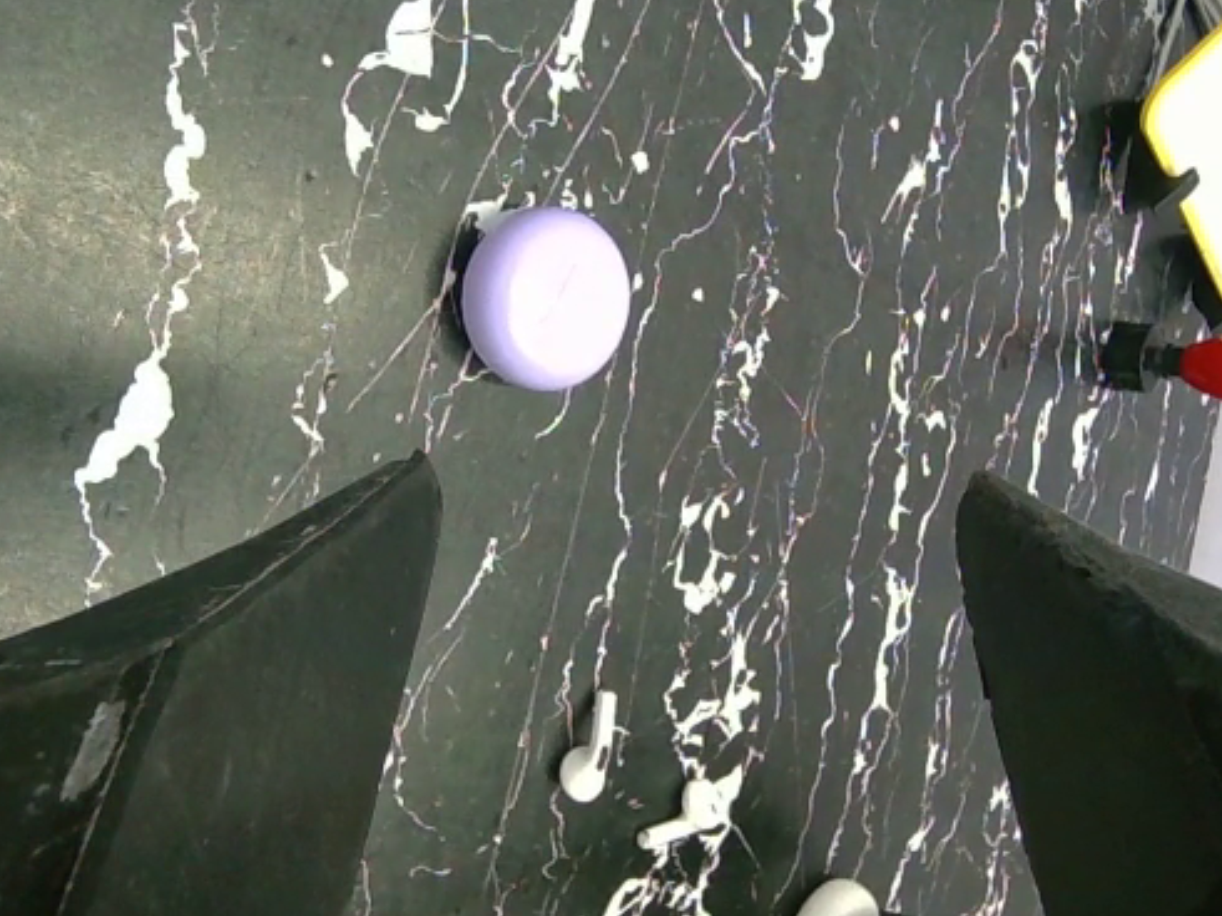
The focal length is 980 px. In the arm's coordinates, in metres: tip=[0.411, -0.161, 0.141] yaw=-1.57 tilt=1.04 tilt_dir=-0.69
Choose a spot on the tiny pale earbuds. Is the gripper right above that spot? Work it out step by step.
Tiny pale earbuds: at (586, 755)
Going straight down, the gripper lands at: (321, 388)
Gap right in the image ≈ 0.074 m
Gap up in the image ≈ -0.122 m
Image right, in the arm's axes = (cos(yaw), sin(yaw)) = (cos(-1.57), sin(-1.57)) = (0.001, -1.000)
Image up, in the arm's axes = (-sin(yaw), cos(yaw)) = (1.000, 0.001)
Move = gap right * image right + gap up * image up = 0.074 * (0.001, -1.000) + (-0.122) * (1.000, 0.001) = (-0.122, -0.074) m
Target = tip + move = (0.411, -0.161) + (-0.122, -0.074) = (0.289, -0.235) m
Distance to move = sqrt((-0.122)^2 + (-0.074)^2) = 0.143 m
Lined up (within 0.02 m)? 0.143 >= 0.02, so no
